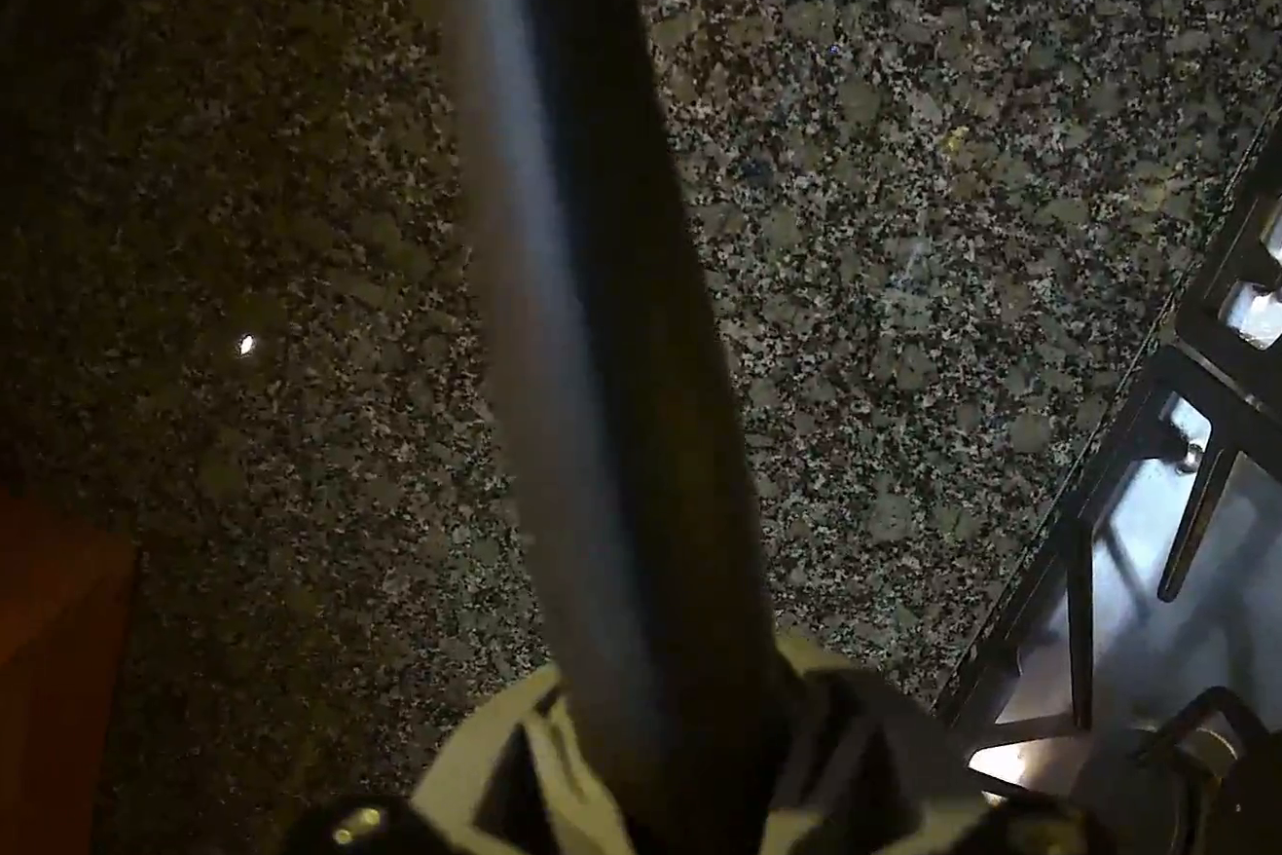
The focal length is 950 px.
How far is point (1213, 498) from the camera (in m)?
0.34
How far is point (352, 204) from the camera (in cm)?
45.1
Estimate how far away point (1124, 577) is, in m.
0.38
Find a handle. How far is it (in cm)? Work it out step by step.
Position in the image: (604, 345)
Edges: (484, 319), (700, 272)
Size in pixels = sqrt((700 - 484)^2 + (319 - 272)^2) = 221 px
Actual size ≈ 1.9 cm
Distance from the camera = focal length * actual size / size in pixels = 950 * 1.9 / 221 = 8.2 cm
